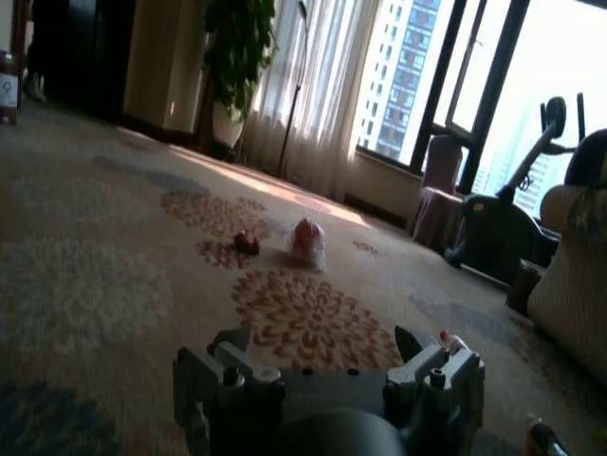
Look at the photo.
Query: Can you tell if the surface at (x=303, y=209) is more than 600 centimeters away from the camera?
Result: No
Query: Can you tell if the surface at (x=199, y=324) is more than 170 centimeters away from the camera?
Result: No
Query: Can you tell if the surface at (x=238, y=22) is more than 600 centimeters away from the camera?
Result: No
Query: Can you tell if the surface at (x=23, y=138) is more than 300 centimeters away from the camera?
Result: No
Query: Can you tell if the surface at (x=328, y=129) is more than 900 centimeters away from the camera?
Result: No
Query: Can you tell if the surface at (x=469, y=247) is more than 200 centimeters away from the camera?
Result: Yes
